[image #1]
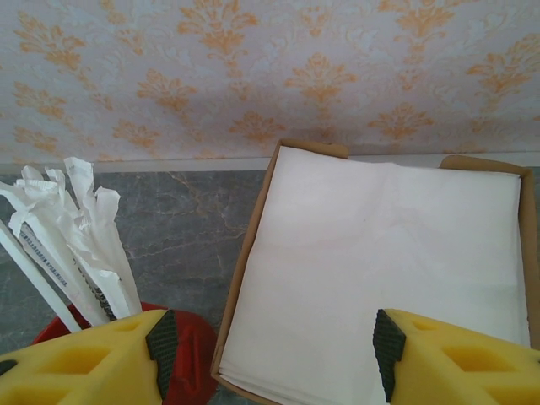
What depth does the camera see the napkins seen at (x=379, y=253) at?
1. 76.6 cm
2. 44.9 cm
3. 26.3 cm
3.
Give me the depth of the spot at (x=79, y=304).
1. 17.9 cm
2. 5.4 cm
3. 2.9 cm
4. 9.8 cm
1.
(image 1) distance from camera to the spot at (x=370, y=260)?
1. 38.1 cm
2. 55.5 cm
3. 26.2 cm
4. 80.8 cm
3.
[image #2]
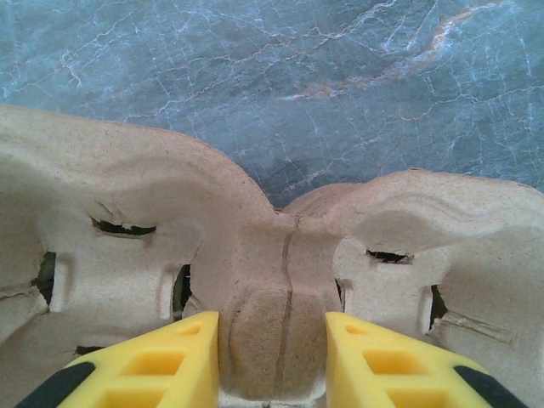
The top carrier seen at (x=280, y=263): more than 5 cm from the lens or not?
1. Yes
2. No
1.
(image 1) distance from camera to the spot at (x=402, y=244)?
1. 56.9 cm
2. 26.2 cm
2.
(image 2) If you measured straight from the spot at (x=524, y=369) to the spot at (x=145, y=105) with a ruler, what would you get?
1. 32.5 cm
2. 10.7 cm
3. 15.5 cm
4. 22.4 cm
4.
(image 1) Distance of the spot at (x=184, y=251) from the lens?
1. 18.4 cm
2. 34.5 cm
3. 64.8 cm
2.
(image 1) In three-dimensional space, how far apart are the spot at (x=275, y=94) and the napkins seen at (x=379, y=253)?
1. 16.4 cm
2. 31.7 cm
1.
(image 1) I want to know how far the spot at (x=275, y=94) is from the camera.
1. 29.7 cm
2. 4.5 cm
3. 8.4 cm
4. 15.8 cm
1.
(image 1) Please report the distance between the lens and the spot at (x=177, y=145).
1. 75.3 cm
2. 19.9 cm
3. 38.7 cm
3.
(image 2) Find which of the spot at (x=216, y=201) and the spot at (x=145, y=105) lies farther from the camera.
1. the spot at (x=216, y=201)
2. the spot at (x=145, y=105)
2.
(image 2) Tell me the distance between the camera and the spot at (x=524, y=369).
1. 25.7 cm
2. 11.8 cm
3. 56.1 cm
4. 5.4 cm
2.
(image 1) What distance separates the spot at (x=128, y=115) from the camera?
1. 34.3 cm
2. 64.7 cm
1.
